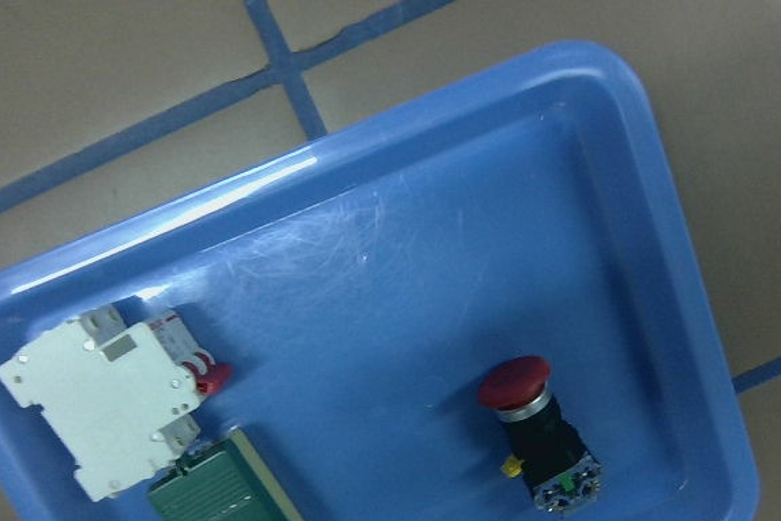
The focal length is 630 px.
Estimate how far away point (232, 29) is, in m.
0.280
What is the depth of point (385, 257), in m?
0.307
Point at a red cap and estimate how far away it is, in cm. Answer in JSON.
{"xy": [514, 382], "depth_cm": 29.5}
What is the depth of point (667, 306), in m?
0.302
